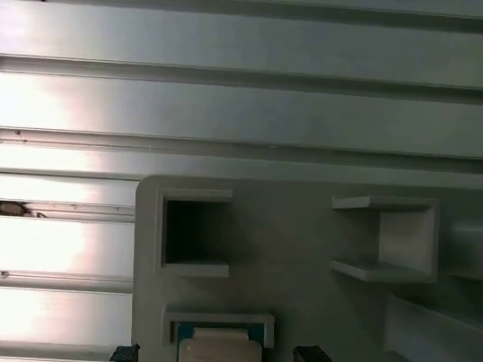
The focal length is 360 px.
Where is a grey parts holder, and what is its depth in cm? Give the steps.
Location: (408, 232)
Edge pixels: (384, 281), (385, 196)
Size in the image = sqrt((385 - 384)^2 + (281 - 196)^2) = 85 px
Actual size ≈ 3.8 cm
Depth = focal length * actual size / size in the image = 360 * 3.8 / 85 = 16.1 cm
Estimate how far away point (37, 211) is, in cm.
20.0
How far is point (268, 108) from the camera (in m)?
0.198
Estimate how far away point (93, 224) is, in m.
0.198
